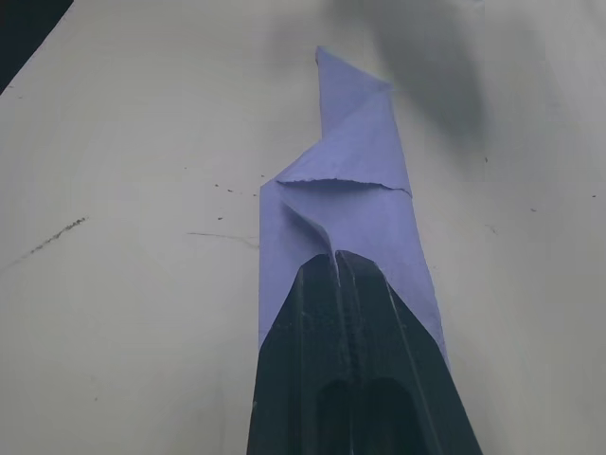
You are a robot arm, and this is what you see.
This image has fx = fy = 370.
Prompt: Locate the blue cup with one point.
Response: No blue cup in view, so I can't say.

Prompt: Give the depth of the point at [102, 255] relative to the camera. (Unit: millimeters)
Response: The point at [102, 255] is at a depth of 106 millimetres.

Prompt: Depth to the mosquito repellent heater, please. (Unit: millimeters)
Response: I can't tell, because I don't see any mosquito repellent heater.

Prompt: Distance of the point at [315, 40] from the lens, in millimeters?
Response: From the viewpoint of this photo, the point at [315, 40] is 158 millimetres away.

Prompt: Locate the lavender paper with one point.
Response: [359, 198]

